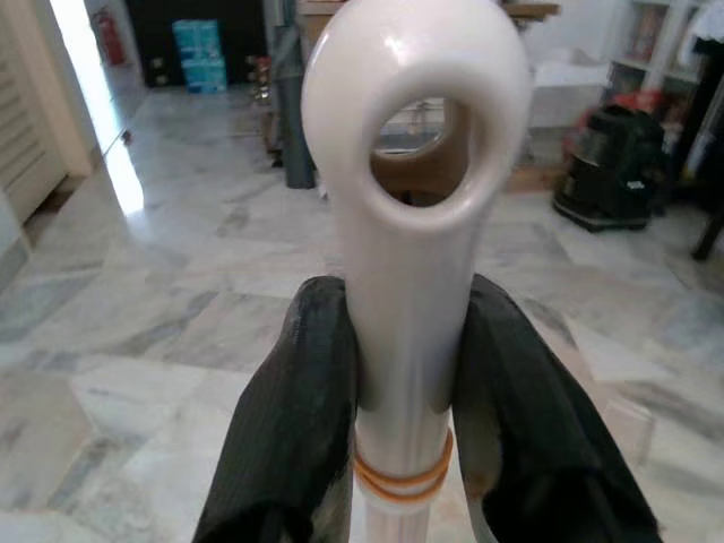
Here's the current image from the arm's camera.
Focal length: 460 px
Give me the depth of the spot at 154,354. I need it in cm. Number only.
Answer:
114.3
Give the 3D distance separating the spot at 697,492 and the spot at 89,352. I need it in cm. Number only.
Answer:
136.5
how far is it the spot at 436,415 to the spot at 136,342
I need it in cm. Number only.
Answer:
125.7
